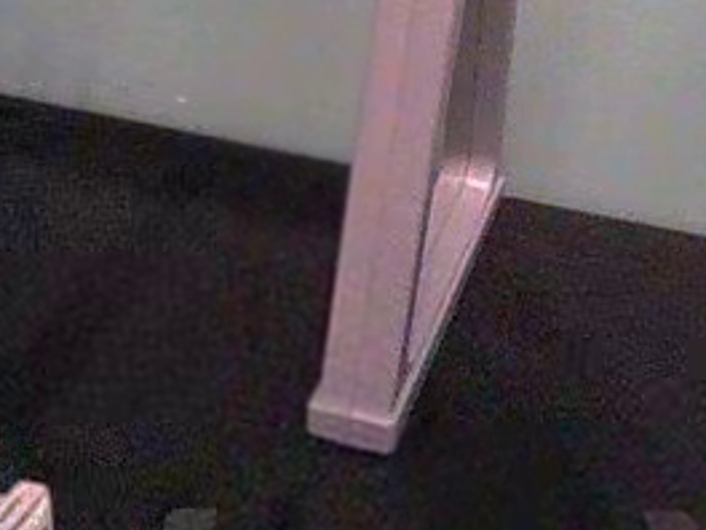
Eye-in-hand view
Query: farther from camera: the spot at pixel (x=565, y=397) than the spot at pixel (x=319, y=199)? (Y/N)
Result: N
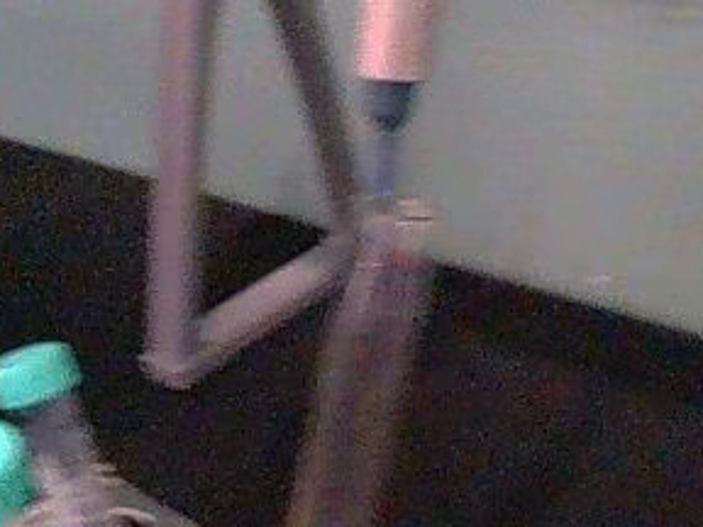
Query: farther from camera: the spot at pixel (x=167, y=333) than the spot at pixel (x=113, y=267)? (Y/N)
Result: N
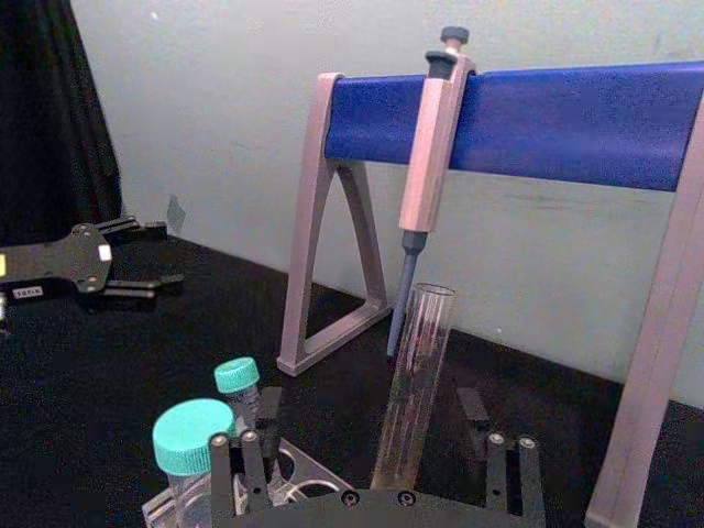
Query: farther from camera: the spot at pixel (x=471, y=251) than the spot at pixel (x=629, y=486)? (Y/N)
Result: Y
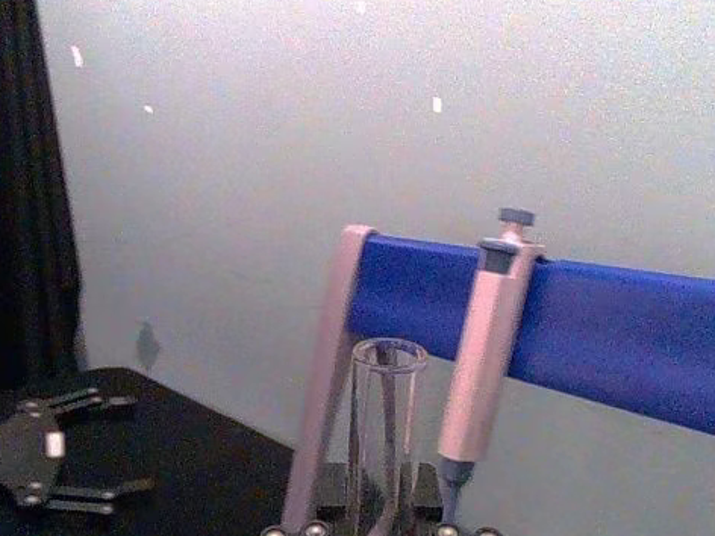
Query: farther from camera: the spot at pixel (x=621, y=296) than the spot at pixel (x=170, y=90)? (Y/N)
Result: N
